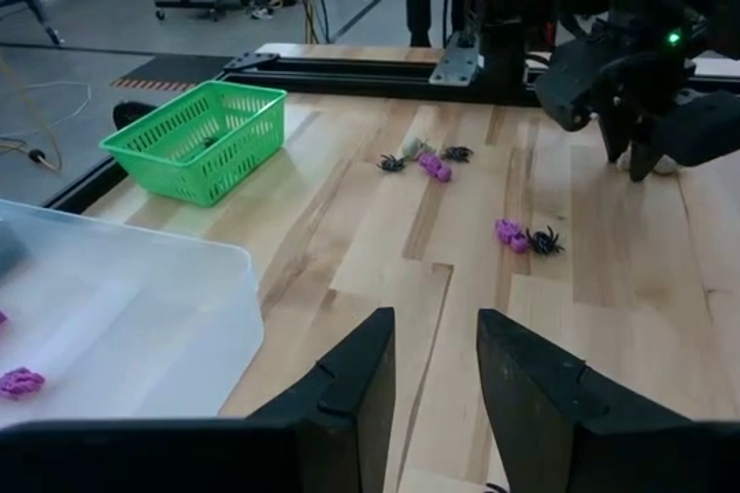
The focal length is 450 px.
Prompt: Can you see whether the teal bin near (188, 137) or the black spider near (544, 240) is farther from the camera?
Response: teal bin

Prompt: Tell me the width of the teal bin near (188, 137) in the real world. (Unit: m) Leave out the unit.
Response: 0.163

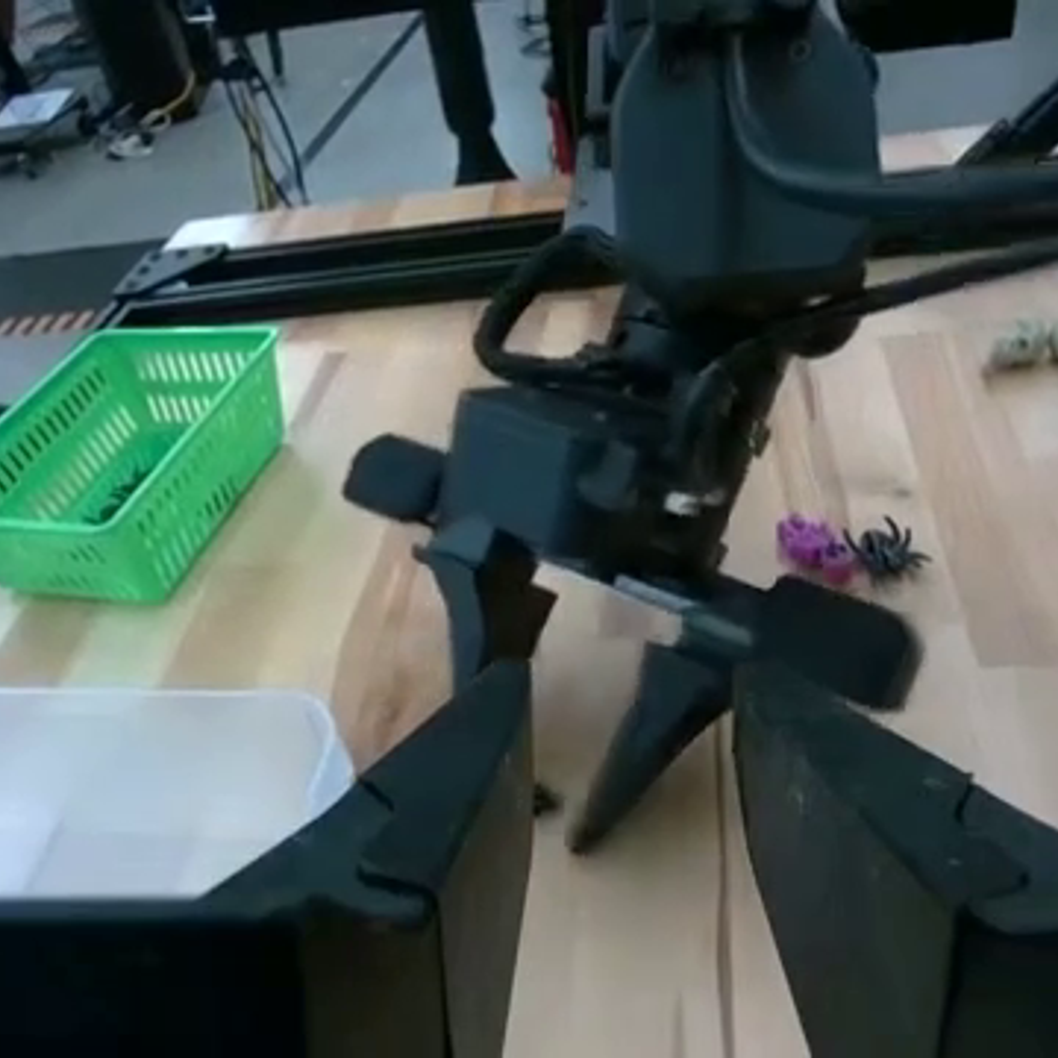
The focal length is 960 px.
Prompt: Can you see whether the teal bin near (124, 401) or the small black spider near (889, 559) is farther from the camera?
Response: teal bin

